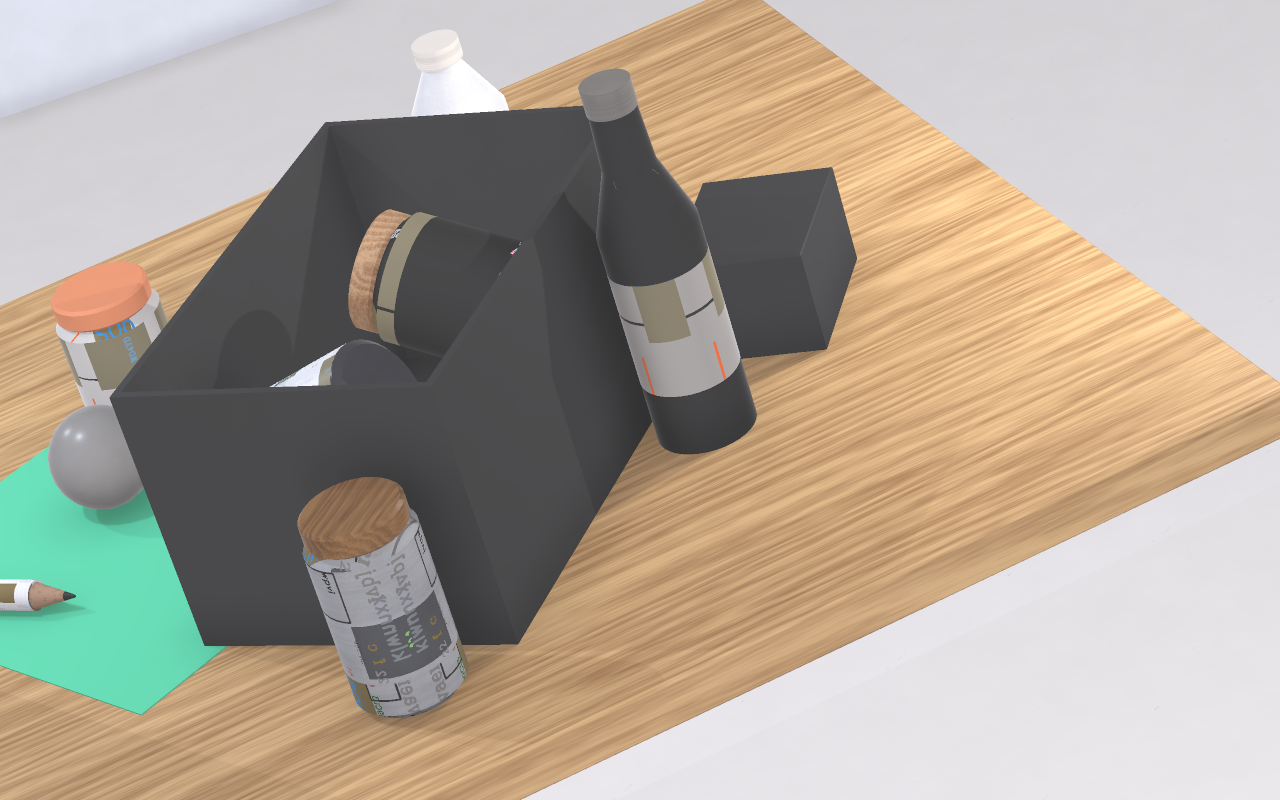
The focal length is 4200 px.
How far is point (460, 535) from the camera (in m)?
2.275
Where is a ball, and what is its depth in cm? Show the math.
Location: (93, 459)
Edge pixels: (71, 413), (107, 508)
Span in the image = √((107 − 71)² + (508 − 413)²) = 102 px
Physical span ≈ 6.1 cm
Distance = focal length × physical span / span in the image = 4200 × 6.1 / 102 = 251.2 cm
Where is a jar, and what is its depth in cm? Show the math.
Location: (423, 278)
Edge pixels: (411, 348), (447, 220)
Span in the image = √((447 − 411)² + (348 − 220)²) = 133 px
Physical span ≈ 7.6 cm
Distance = focal length × physical span / span in the image = 4200 × 7.6 / 133 = 240.0 cm
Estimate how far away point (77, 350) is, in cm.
258.3
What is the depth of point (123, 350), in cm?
257.9
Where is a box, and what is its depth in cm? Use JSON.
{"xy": [779, 257], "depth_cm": 246.4}
